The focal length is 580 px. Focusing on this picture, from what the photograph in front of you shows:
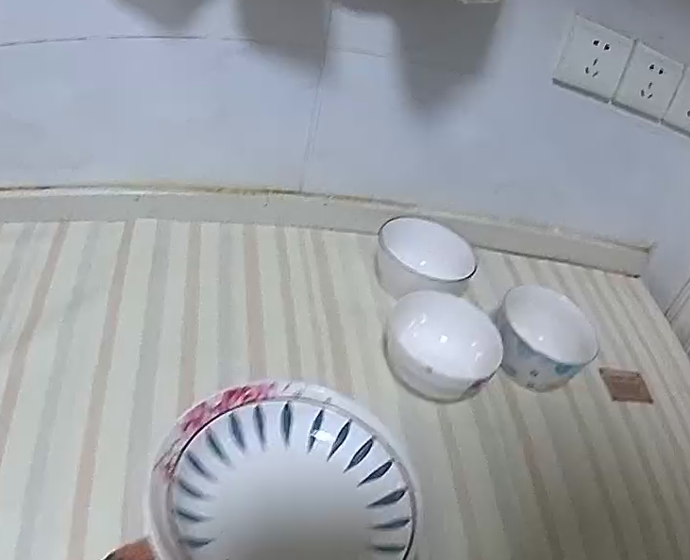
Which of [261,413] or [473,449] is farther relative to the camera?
[473,449]

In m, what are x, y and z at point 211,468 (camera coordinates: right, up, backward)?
(-0.098, -0.139, -0.407)

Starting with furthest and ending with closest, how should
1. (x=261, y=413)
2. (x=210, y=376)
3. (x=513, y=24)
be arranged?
(x=513, y=24), (x=210, y=376), (x=261, y=413)

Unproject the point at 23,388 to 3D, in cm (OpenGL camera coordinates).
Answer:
(-28.3, -8.9, -45.1)

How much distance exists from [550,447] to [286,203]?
398mm

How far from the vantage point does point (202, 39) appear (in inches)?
21.43

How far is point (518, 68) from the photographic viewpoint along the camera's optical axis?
0.615 m

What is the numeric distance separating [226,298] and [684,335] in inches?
26.49

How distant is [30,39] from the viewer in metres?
0.497

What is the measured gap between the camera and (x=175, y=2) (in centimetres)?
51.2

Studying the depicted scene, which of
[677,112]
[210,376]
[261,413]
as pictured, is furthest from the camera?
[677,112]

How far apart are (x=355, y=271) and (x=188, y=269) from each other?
18.7 centimetres

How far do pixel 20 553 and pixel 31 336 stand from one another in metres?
0.226

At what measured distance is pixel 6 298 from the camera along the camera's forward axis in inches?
20.76

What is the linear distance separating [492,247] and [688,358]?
14.05 inches

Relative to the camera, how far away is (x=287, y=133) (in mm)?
638

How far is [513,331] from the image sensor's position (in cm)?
56.1

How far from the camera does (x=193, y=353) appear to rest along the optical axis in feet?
1.723

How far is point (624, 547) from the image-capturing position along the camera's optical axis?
1.544 feet

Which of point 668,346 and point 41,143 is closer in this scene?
point 41,143

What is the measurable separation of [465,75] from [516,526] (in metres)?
0.462

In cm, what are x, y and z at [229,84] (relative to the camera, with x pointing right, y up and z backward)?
(-11.1, 21.1, -58.5)

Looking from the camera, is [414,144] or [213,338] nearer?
[213,338]
